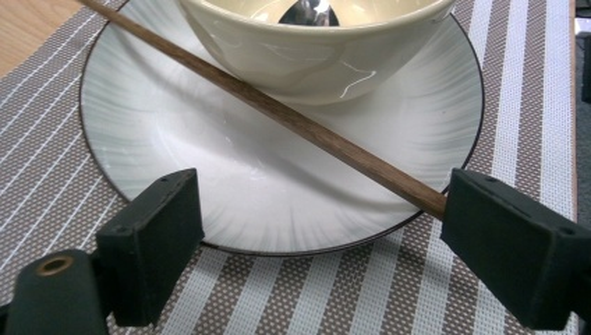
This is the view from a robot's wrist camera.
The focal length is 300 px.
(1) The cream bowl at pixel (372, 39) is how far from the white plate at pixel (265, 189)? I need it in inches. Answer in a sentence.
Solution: The white plate at pixel (265, 189) and the cream bowl at pixel (372, 39) sit about 3.0 inches from each other.
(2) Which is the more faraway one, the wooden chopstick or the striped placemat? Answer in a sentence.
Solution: Of the wooden chopstick and the striped placemat, the camera is farther from the striped placemat.
